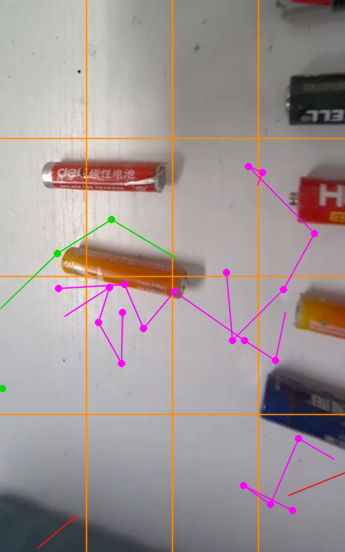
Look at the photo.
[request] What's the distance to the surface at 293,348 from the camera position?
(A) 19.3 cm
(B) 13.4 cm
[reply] B
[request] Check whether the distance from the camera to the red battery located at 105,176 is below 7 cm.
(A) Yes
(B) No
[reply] B
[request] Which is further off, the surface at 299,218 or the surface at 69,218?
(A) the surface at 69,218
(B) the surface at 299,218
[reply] A
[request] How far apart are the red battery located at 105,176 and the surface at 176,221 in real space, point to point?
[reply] 2.8 cm
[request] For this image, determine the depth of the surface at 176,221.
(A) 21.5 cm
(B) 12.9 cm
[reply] B
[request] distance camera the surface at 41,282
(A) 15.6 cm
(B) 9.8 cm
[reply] A
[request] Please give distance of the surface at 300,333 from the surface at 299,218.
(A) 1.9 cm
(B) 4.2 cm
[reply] B
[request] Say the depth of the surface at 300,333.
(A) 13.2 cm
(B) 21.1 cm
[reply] A
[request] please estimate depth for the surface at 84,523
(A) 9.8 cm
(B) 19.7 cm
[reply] B
